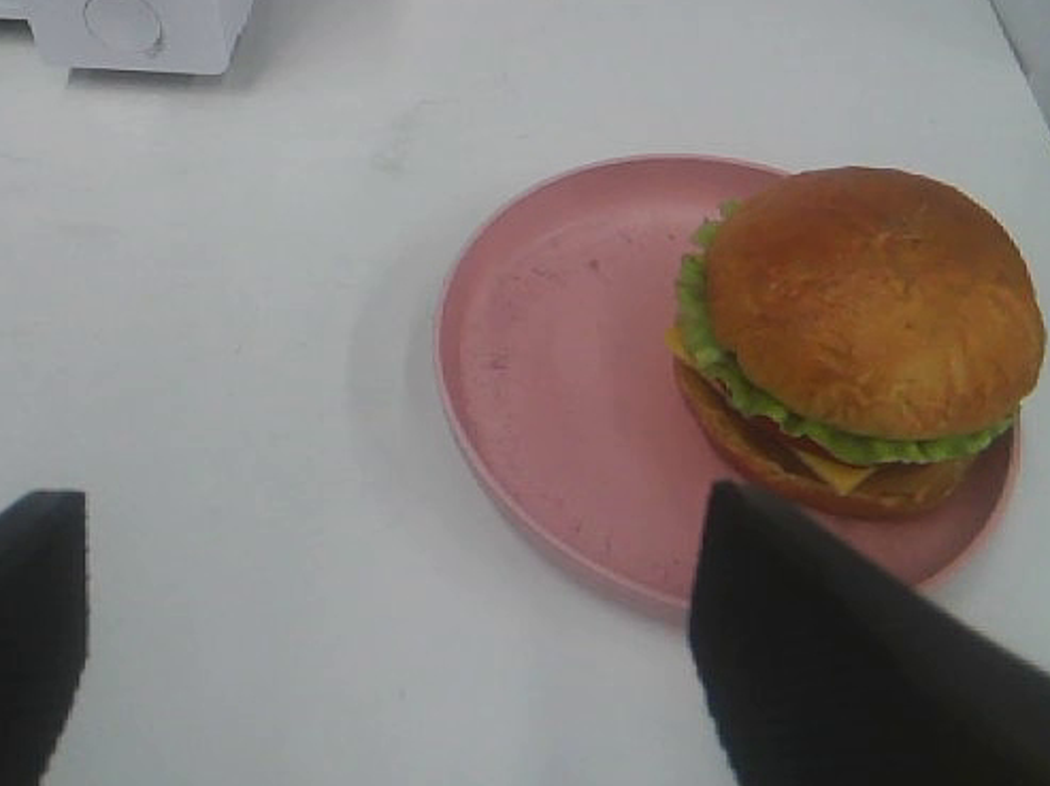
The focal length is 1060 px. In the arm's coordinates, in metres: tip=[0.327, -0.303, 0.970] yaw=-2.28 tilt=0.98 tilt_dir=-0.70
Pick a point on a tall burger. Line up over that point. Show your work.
Tall burger: at (852, 337)
Where the gripper would land: below the picture
Error right in the picture ≈ 0.140 m
Error up in the picture ≈ 0.127 m
Picture right, in the arm's axes = (cos(yaw), sin(yaw)) = (cos(-2.28), sin(-2.28)) = (-0.651, -0.759)
Picture up, in the arm's axes = (-sin(yaw), cos(yaw)) = (0.759, -0.651)
Move = error right × picture right + error up × picture up = 0.140 × (-0.651, -0.759) + 0.127 × (0.759, -0.651) = (0.005, -0.189) m
Goal = tip + move = (0.327, -0.303) + (0.005, -0.189) = (0.332, -0.492) m
Length of the move = √(0.005² + (-0.189)²) = 0.189 m
Lined up before moving (within 0.02 m)? 0.189 ≥ 0.02, so no
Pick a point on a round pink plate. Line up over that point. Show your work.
Round pink plate: at (563, 395)
Where the gripper would land: below the picture
Error right in the picture ≈ 0.069 m
Error up in the picture ≈ 0.154 m
Picture right, in the arm's axes = (cos(yaw), sin(yaw)) = (cos(-2.28), sin(-2.28)) = (-0.651, -0.759)
Picture up, in the arm's axes = (-sin(yaw), cos(yaw)) = (0.759, -0.651)
Move = error right × picture right + error up × picture up = 0.069 × (-0.651, -0.759) + 0.154 × (0.759, -0.651) = (0.072, -0.153) m
Goal = tip + move = (0.327, -0.303) + (0.072, -0.153) = (0.399, -0.456) m
Length of the move = √(0.072² + (-0.153)²) = 0.169 m
Lined up before moving (within 0.02 m)? 0.169 ≥ 0.02, so no
